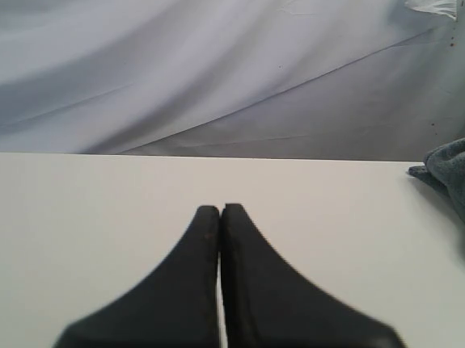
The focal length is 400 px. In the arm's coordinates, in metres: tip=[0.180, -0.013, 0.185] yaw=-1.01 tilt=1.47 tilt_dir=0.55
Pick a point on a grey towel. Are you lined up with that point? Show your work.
Grey towel: pixel (450, 172)
Where the gripper would land if lowered straight down: below the picture
Error right in the picture ≈ 0.202 m
Error up in the picture ≈ 0.205 m
Picture right, in the arm's axes = (cos(yaw), sin(yaw)) = (cos(-1.01), sin(-1.01)) = (0.532, -0.847)
Picture up, in the arm's axes = (-sin(yaw), cos(yaw)) = (0.847, 0.532)
Move = error right × picture right + error up × picture up = 0.202 × (0.532, -0.847) + 0.205 × (0.847, 0.532) = (0.281, -0.062) m
New position = tip + move = (0.180, -0.013) + (0.281, -0.062) = (0.461, -0.075) m
Length of the move = √(0.281² + (-0.062)²) = 0.288 m
Lined up (within 0.02 m)? 0.288 ≥ 0.02, so no
